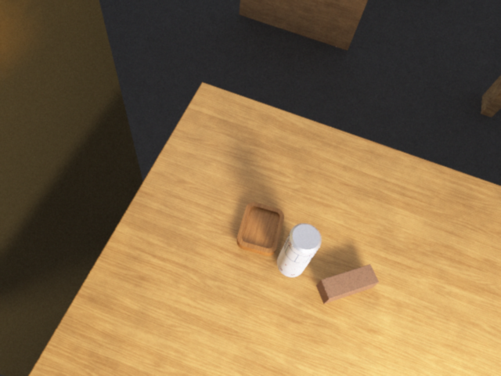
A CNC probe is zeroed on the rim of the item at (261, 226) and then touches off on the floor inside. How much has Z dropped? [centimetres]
0.8 centimetres

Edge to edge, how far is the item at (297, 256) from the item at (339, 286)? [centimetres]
3.5 centimetres

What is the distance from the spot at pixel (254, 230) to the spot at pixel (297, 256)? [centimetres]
14.4 centimetres

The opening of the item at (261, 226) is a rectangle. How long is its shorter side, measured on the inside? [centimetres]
6.1 centimetres

